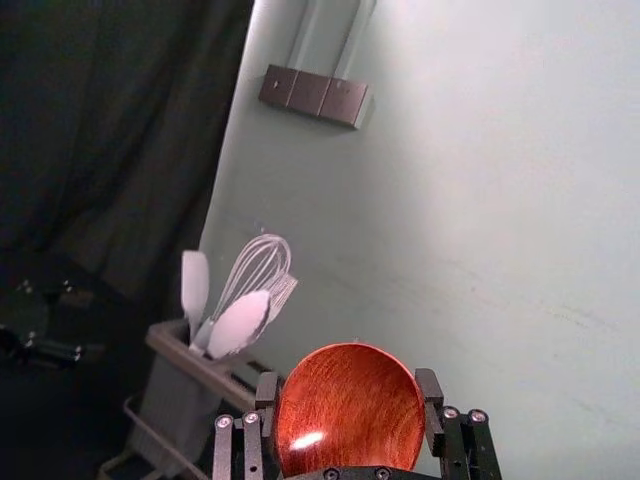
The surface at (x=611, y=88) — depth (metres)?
0.674 m

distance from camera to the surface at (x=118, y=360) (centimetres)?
55.6 cm

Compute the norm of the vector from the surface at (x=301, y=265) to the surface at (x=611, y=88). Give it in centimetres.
68.1 cm

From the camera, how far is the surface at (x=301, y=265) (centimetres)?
92.4 cm

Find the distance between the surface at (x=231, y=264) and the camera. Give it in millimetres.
1011 mm

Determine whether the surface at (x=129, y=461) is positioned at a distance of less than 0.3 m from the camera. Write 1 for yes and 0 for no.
0

